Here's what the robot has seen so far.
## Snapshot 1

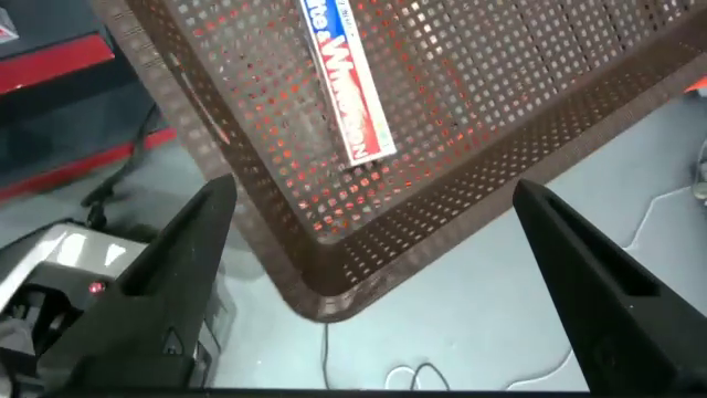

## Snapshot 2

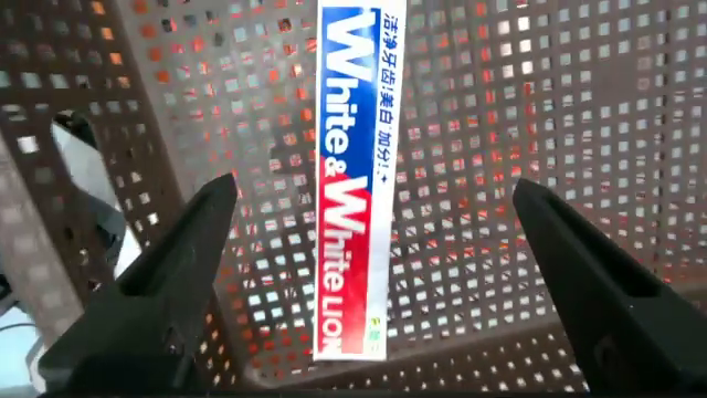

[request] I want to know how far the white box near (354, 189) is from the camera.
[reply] Estimated at 16 cm.
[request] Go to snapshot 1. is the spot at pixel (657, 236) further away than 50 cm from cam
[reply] Yep
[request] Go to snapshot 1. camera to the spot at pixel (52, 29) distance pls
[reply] I'd estimate 46 cm.
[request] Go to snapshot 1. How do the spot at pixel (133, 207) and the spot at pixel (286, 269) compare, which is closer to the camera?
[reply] Should be the spot at pixel (286, 269).
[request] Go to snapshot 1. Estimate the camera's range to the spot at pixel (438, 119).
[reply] Close to 33 cm.
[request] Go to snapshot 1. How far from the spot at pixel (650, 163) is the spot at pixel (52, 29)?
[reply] Estimated: 152 cm.
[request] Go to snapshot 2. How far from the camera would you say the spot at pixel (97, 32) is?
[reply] It's 16 cm away.
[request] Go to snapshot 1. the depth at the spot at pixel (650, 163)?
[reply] The depth is 116 cm.
